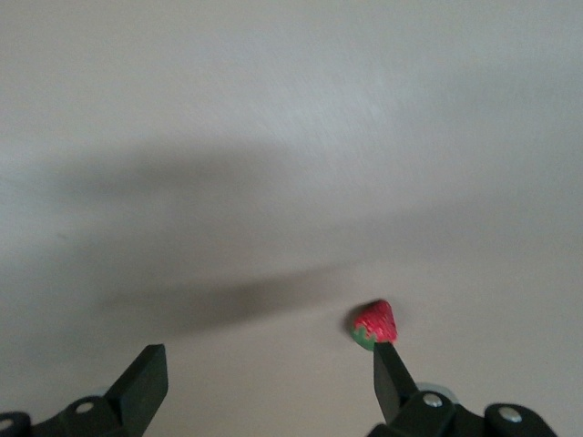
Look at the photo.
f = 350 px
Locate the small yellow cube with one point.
can't see any small yellow cube
What's the as-the-crow-flies distance from the point at (x=76, y=290) to the berry seen at (x=376, y=324)? [inches]
8.2
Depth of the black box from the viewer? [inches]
not in view
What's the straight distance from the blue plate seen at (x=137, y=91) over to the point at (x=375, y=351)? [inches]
no blue plate in view
